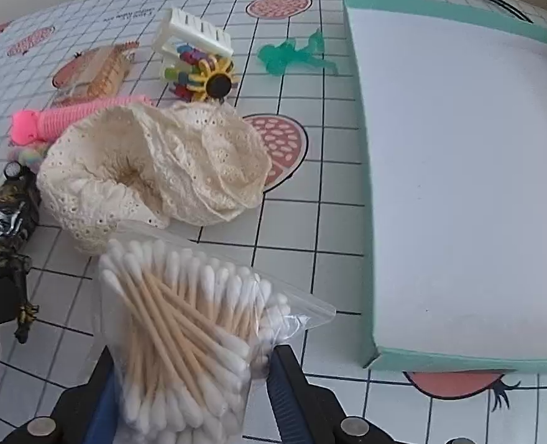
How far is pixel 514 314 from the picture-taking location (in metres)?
0.166

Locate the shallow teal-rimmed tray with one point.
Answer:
[516, 359]

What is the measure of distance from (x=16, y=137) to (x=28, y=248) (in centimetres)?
8.0

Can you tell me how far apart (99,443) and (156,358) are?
1.40 inches

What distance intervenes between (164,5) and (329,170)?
1.071 feet

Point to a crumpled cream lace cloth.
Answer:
(155, 170)

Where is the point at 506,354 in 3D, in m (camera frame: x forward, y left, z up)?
(0.155, -0.119, -0.060)

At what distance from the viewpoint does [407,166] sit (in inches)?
8.70

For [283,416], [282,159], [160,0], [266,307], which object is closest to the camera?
[283,416]

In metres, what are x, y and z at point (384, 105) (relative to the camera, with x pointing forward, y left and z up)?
(0.254, -0.080, 0.082)

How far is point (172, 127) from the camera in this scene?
17.9cm

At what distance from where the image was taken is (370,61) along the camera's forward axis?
11.17 inches

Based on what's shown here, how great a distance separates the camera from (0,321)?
0.411 ft

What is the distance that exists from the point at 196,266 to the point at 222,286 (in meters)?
0.012

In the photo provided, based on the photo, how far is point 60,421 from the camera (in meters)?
0.064

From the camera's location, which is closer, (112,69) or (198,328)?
(198,328)

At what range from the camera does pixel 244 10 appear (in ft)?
1.188

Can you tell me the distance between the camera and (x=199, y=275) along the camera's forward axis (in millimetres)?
117

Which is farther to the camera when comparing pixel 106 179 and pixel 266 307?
pixel 106 179
